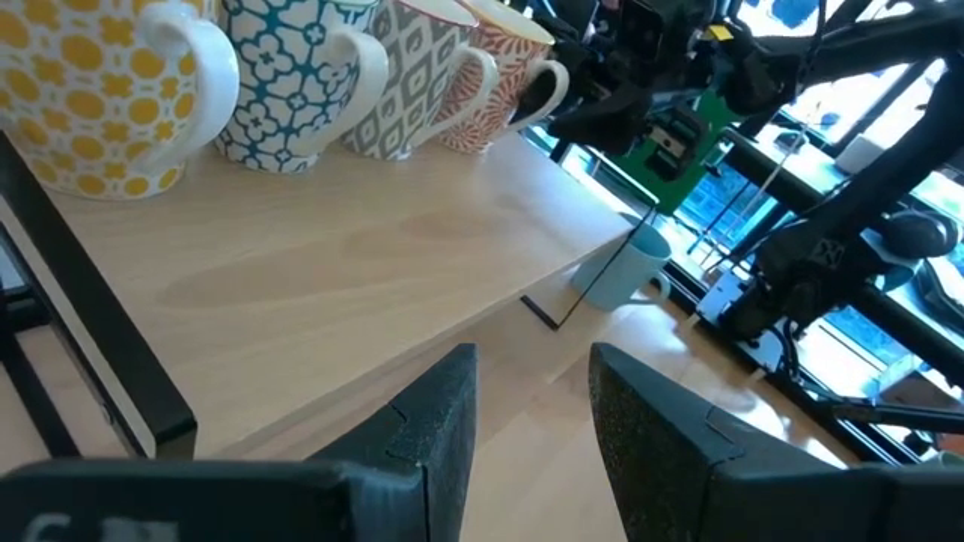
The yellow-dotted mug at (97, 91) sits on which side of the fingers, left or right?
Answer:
left
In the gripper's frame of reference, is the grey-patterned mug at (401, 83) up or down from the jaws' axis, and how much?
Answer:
up: 65 millimeters
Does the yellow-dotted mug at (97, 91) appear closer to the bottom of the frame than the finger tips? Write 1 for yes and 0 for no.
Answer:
0
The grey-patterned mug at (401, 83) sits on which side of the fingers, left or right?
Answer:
left
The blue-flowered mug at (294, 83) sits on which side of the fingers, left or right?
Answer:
left
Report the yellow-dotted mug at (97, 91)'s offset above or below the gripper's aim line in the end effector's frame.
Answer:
up: 59 millimeters
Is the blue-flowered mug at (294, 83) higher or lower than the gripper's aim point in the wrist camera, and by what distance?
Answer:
up: 63 millimeters
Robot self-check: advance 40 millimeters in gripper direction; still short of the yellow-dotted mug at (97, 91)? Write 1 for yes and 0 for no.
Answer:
1
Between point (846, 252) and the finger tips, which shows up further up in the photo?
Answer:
point (846, 252)
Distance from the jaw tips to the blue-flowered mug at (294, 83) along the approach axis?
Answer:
approx. 165 millimeters
